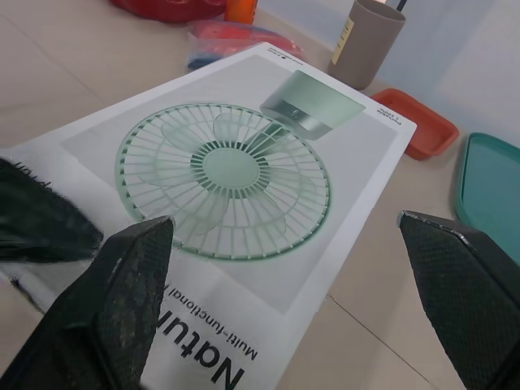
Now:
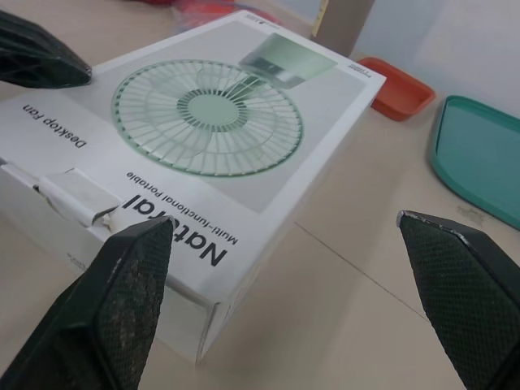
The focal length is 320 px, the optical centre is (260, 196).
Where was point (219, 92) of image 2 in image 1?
[238, 144]
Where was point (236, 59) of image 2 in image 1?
[257, 102]
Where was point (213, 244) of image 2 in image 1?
[228, 361]
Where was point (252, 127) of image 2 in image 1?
[274, 191]
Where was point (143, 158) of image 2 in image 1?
hidden
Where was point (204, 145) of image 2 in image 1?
[219, 216]
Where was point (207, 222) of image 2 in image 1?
[221, 326]
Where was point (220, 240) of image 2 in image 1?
[236, 353]
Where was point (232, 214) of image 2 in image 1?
[251, 315]
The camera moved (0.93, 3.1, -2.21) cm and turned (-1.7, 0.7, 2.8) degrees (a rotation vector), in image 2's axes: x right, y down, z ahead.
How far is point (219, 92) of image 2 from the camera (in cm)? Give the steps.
Match in image 1: (238, 144)
Lens distortion: small
With the camera's turn undone = (238, 144) rotated by (1.7, -0.7, -2.8) degrees = (231, 135)
Disparity in y = 135 - 92 = 43 px
Pixels from centre = 135 - 196 = -61 px
Depth = (focal length × move down - pixels from centre × move ahead) / disparity = (320 × 3.1 - (-61) × (-2.21)) / 43 = (992 - 134.81) / 43 = 857.19 / 43 = 19.9 cm
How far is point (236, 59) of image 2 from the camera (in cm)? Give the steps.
Match in image 1: (257, 102)
Lens distortion: small
With the camera's turn undone = (257, 102) rotated by (1.7, -0.7, -2.8) degrees = (248, 92)
Disparity in y = 92 - 59 = 33 px
Pixels from centre = 92 - 196 = -104 px
Depth = (focal length × move down - pixels from centre × move ahead) / disparity = (320 × 3.1 - (-104) × (-2.21)) / 33 = (992 - 229.84) / 33 = 762.16 / 33 = 23.1 cm
